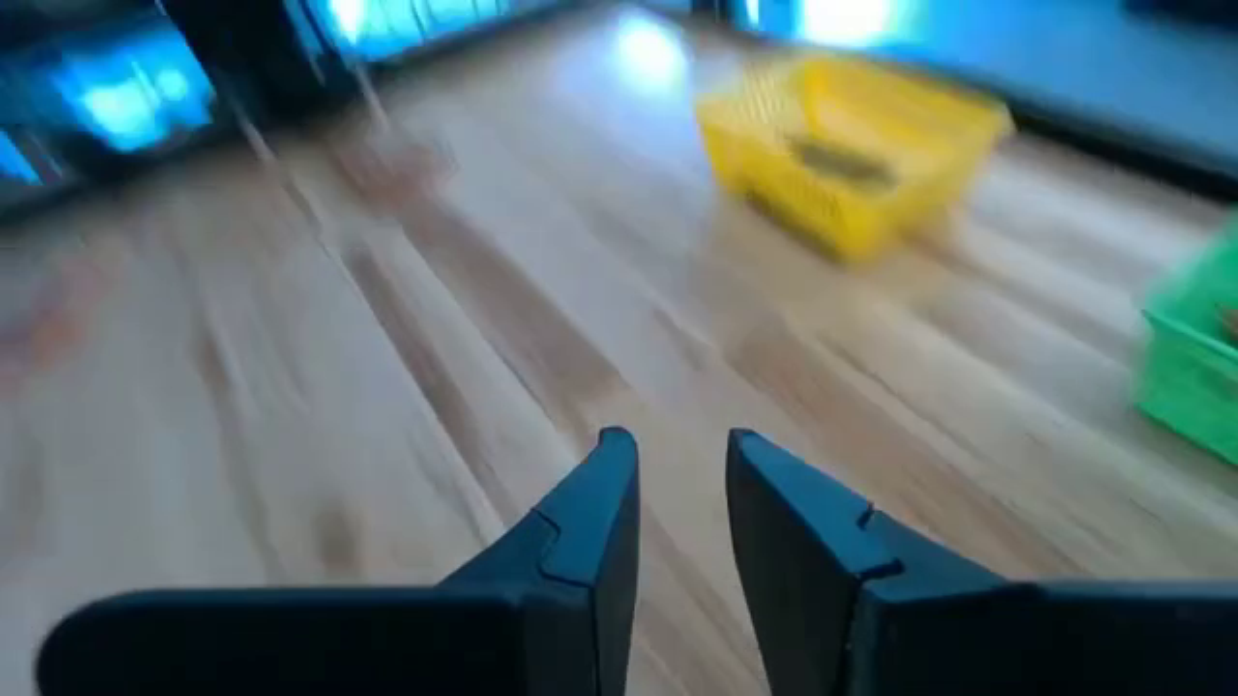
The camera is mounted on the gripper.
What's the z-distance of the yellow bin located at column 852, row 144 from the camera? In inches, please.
16.8 inches
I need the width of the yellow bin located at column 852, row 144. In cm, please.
15.9 centimetres
